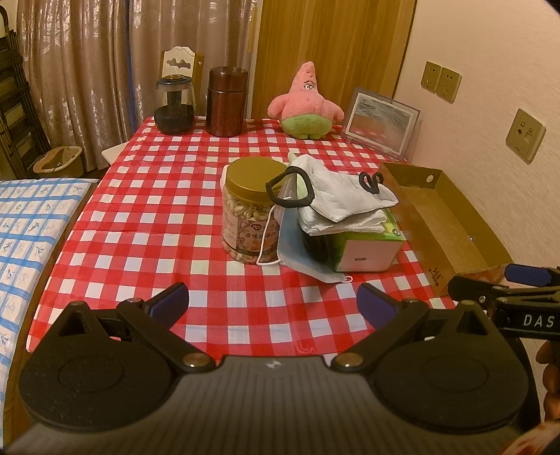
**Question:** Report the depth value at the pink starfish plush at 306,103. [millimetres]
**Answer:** 674

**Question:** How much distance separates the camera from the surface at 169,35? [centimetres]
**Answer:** 118.4

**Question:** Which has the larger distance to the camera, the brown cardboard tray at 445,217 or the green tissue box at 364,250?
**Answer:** brown cardboard tray

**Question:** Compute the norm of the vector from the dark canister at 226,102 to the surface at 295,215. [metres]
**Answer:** 0.471

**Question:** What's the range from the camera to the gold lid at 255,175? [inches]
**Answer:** 13.6

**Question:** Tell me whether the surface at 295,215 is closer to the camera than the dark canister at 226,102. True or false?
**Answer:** true

